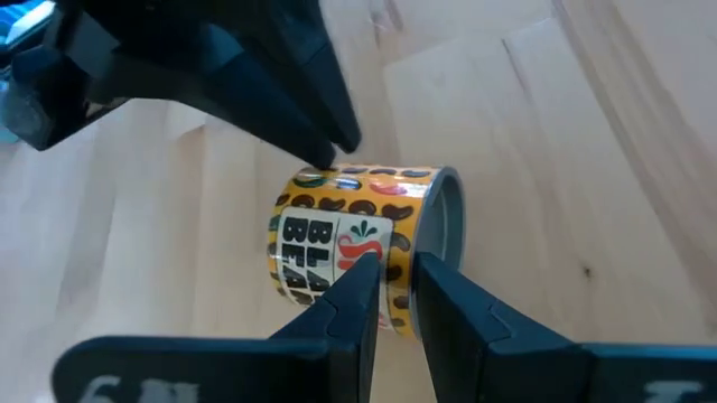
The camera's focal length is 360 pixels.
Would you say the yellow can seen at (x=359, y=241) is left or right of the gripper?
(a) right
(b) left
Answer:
(b)
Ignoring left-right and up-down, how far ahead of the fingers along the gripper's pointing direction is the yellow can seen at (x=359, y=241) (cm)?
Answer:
0.7cm
